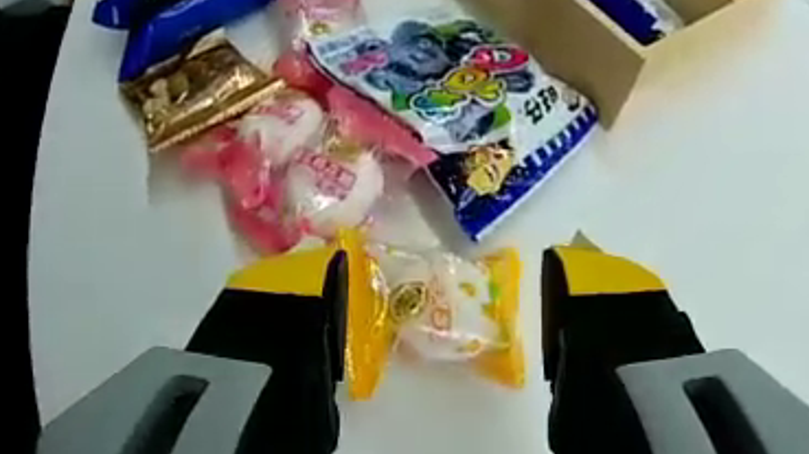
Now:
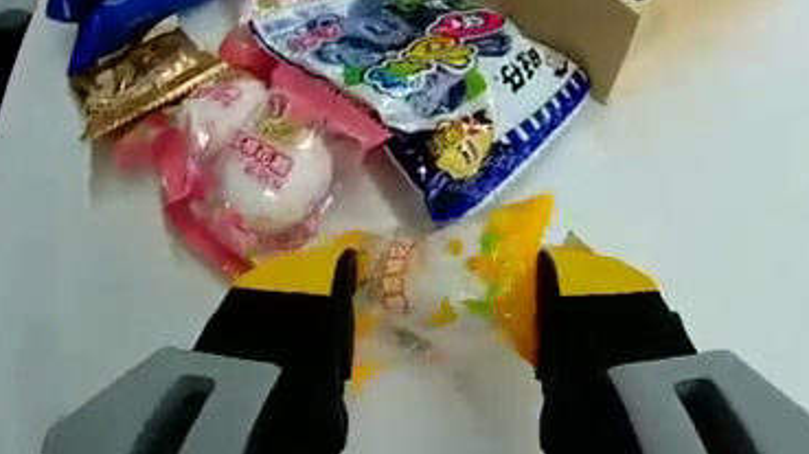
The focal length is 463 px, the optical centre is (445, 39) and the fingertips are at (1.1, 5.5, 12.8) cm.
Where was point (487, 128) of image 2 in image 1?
[509, 153]
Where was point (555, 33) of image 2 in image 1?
[570, 70]
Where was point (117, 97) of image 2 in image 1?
[175, 107]
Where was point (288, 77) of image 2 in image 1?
[341, 98]
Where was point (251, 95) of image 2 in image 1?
[311, 114]
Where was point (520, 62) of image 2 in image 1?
[541, 98]
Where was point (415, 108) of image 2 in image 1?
[451, 133]
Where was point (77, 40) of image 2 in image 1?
[128, 48]
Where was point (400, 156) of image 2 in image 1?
[436, 174]
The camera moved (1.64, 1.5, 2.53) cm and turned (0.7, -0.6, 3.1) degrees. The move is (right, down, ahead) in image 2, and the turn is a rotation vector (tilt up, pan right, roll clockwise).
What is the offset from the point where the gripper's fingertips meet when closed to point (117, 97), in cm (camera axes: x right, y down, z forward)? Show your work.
Same point in image 1: (175, 107)
Lens distortion: too large to triangulate
Depth by eye ~ 14.1 cm
Right of the camera ~ -12.3 cm
Down from the camera ~ 2.2 cm
From the fingertips = (right, down, depth) - fingertips = (-12.3, 2.2, 14.1) - (1.1, 5.5, 12.8) = (-13.4, -3.3, 1.3) cm
Is that point where the fingertips would close? no
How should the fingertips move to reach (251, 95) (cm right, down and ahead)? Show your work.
Same point in image 1: (311, 114)
Lens distortion: too large to triangulate
Depth by eye ~ 14.3 cm
Right of the camera ~ -6.5 cm
Down from the camera ~ 1.8 cm
From the fingertips = (right, down, depth) - fingertips = (-6.5, 1.8, 14.3) - (1.1, 5.5, 12.8) = (-7.6, -3.7, 1.5) cm
Is that point where the fingertips would close? no
